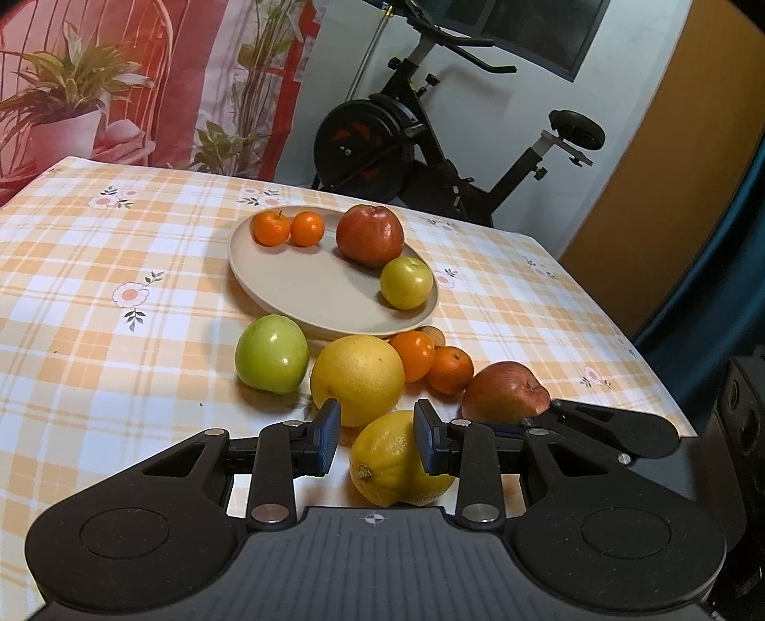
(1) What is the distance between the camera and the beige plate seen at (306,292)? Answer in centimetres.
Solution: Maybe 30 centimetres.
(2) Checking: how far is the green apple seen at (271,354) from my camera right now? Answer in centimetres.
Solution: Around 19 centimetres.
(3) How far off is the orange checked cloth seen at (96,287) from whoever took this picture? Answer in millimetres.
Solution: Somewhere near 222 millimetres.
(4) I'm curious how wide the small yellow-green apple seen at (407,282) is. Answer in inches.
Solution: It measures about 2 inches.
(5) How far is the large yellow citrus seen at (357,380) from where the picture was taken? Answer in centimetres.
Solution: About 20 centimetres.
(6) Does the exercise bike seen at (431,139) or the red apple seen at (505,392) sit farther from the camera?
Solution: The exercise bike lies farther out.
